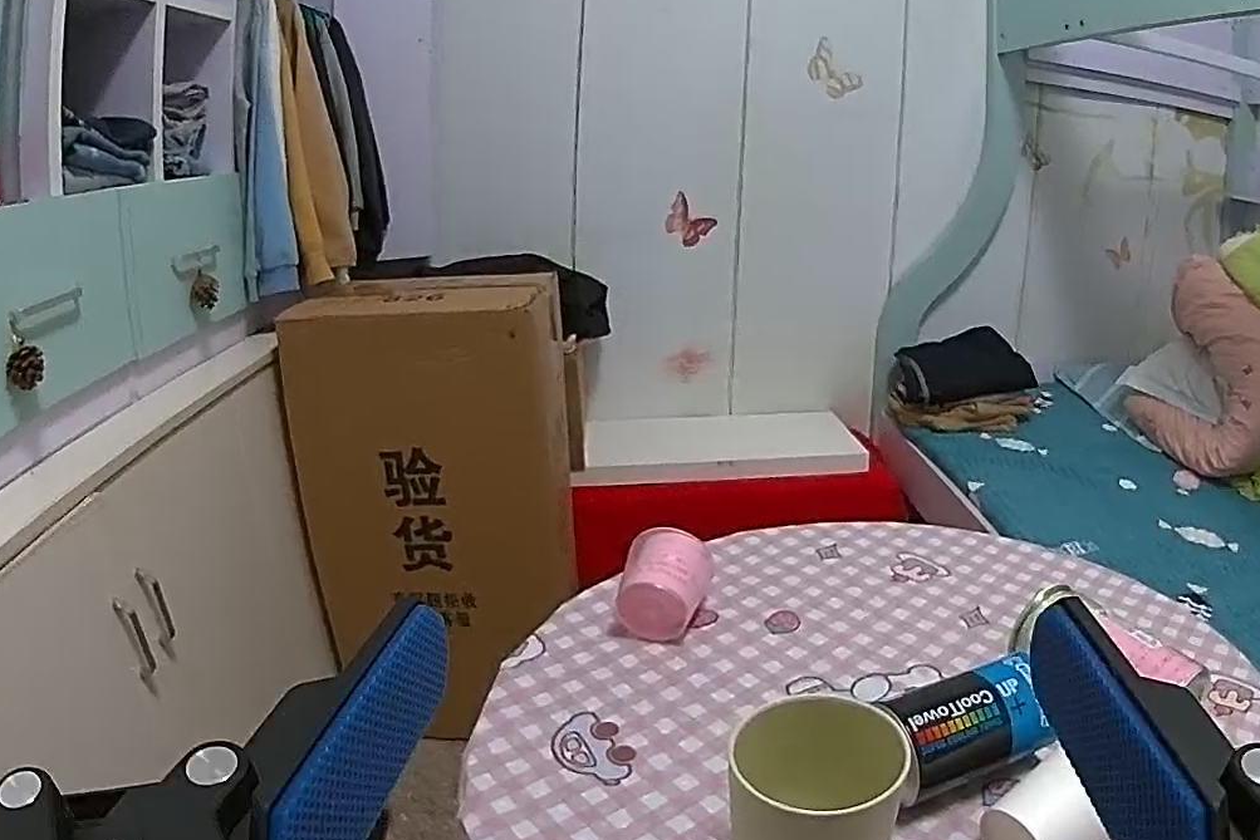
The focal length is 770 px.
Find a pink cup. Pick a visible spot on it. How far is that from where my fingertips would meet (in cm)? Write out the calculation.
Where the fingertips would meet: at (738, 591), depth ≈ 13.1 cm
Pink cup: at (663, 581), depth ≈ 54.1 cm
Forward = object depth - fingertip depth = 54.1 - 13.1 = 41.0 cm
Right of the fingertips ≈ -5.4 cm
Down from the fingertips ≈ 10.3 cm
Distance = sqrt(forward^2 + right^2 + down^2) = sqrt(41.0^2 + (-5.4)^2 + 10.3^2) = 42.6 cm
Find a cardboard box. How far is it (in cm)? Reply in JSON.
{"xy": [426, 423], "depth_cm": 112.9}
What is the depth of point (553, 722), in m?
0.457
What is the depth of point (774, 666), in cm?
52.6
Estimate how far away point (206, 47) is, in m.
1.001
